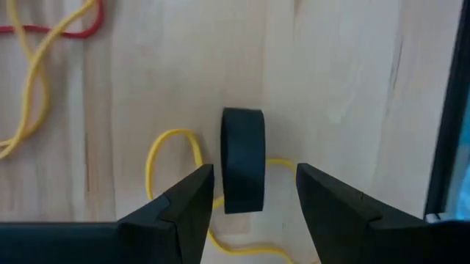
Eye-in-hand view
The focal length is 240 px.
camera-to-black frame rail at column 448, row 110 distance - 17 cm
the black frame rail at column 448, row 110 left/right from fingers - 14 cm right
